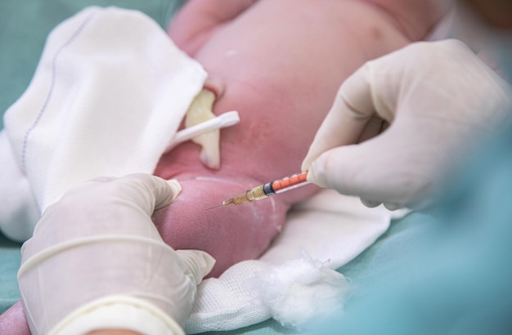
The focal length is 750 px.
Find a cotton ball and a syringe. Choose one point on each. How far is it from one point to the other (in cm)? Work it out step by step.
Cotton ball: pixel (301, 291), depth: about 42.9 cm
Syringe: pixel (267, 189), depth: about 42.8 cm
Gap across the image: about 6.1 cm
Depth gap = 42.9 - 42.8 = 0.1 cm
Distance = sqrt(gap across the image^2 + depth gap^2) = sqrt(6.1^2 + 0.1^2) = 6.1 cm
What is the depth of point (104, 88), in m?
0.513
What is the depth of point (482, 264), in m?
0.335
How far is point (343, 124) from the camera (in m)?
0.387
